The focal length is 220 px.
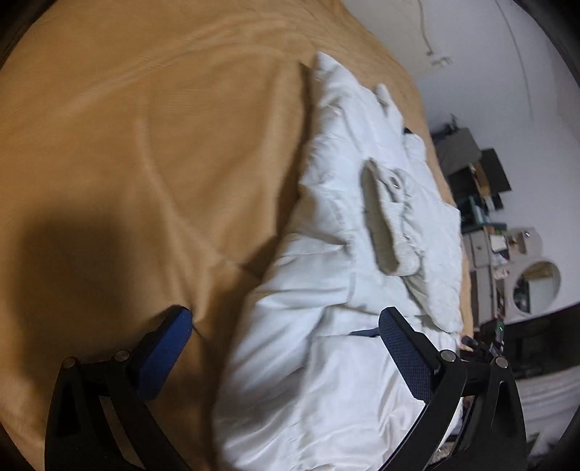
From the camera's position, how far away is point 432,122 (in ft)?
5.269

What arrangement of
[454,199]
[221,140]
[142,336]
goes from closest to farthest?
1. [142,336]
2. [221,140]
3. [454,199]

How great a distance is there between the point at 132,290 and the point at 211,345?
57 mm

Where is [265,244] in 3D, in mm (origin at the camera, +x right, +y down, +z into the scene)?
(-15, 1, 166)

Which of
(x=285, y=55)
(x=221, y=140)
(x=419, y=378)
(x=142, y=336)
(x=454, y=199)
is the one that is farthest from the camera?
(x=454, y=199)

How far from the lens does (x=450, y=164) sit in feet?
4.680

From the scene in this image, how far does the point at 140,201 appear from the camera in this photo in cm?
11.1

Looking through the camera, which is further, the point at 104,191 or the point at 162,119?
the point at 162,119

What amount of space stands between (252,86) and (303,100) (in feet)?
0.264

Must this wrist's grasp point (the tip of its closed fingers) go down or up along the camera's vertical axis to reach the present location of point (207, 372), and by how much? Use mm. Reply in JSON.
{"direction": "down", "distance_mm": 44}

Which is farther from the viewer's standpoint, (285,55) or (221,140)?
(285,55)

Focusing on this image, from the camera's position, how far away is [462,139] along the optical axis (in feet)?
4.211

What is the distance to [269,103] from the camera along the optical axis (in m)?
0.210

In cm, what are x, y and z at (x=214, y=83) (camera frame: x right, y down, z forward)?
(-6.9, -15.4, 16.7)

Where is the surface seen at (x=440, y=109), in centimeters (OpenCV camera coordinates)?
(143.9, -124.4, 142.3)

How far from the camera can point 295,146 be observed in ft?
0.712

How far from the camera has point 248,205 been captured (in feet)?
0.539

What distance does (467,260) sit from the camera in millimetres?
779

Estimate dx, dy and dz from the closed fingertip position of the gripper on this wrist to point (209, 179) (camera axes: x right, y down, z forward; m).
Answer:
(-0.054, -0.080, 0.017)

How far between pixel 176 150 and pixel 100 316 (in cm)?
11.8

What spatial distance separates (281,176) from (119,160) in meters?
0.134

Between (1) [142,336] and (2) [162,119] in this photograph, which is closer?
(1) [142,336]

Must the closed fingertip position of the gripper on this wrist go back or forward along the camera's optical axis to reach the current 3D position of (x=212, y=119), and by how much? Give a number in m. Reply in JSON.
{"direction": "forward", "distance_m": 0.028}

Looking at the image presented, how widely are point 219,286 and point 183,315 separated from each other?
0.035 m

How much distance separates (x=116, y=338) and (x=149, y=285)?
0.124ft

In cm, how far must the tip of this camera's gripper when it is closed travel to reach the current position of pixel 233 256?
4.6

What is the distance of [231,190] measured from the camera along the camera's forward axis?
0.518 ft
